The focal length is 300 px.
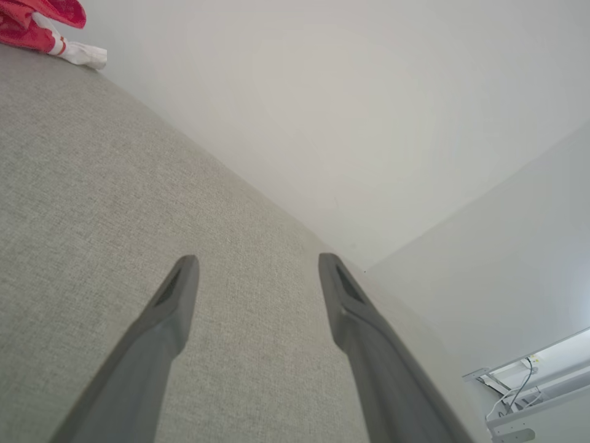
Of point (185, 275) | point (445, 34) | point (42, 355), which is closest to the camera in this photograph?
point (185, 275)

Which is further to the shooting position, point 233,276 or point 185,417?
point 233,276

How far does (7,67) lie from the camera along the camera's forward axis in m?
0.227

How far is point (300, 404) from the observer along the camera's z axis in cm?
22.3

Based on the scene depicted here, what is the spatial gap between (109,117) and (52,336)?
220mm

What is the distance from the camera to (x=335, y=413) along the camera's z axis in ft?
0.792

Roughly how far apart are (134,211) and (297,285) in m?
0.165

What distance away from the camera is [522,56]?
1.723 feet

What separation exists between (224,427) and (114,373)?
148mm

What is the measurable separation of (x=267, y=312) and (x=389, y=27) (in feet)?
1.546

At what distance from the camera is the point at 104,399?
57mm

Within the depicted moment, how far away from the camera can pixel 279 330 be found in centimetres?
24.8

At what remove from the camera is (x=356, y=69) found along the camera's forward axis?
502 mm

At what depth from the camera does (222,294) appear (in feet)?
0.756

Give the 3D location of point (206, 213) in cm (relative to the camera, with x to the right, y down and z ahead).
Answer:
(-8.3, -0.8, 27.8)

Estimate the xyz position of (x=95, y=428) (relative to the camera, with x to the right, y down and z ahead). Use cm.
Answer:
(-3.6, 3.8, 5.1)

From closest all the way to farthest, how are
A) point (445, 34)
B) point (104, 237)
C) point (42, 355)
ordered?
point (42, 355)
point (104, 237)
point (445, 34)

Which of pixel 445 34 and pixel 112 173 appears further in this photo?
pixel 445 34

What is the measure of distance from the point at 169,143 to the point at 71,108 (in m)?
0.097

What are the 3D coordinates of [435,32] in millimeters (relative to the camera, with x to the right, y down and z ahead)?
(224, -302, 486)

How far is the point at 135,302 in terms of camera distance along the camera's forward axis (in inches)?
7.15

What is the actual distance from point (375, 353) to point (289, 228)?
11.99 inches

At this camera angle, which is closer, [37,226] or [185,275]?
[185,275]
